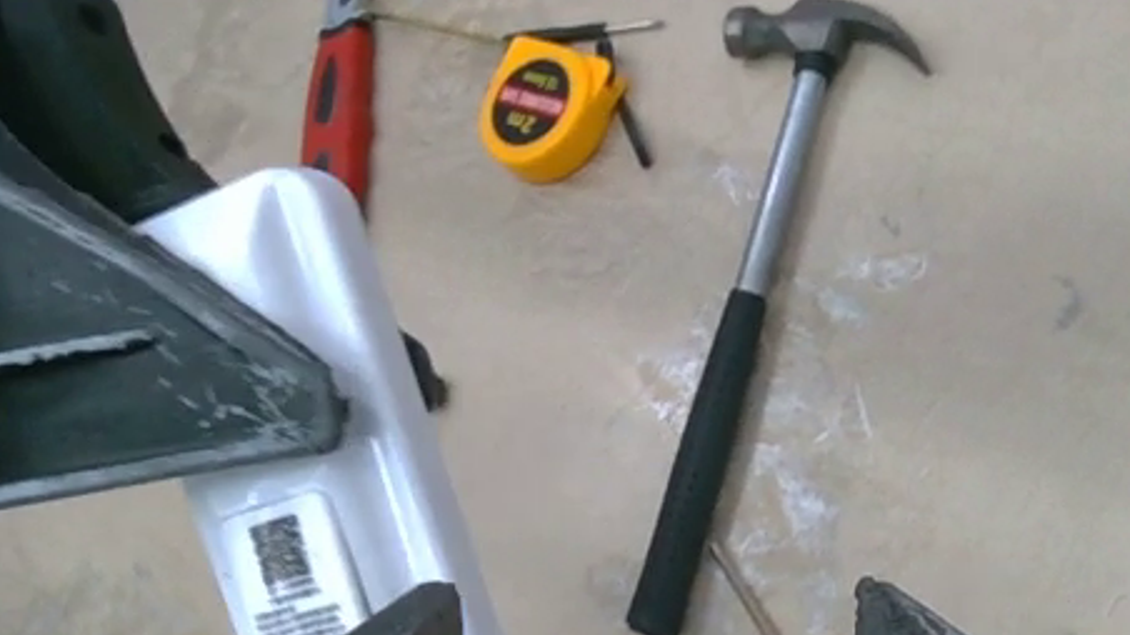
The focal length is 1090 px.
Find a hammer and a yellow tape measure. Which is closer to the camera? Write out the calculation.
Hammer: at (813, 33), depth: about 40.0 cm
Yellow tape measure: at (556, 88), depth: about 44.9 cm
Comparison: 40.0 < 44.9
Closer: hammer
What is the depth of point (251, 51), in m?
0.59
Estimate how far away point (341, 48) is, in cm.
53.1
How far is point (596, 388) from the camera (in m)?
0.43
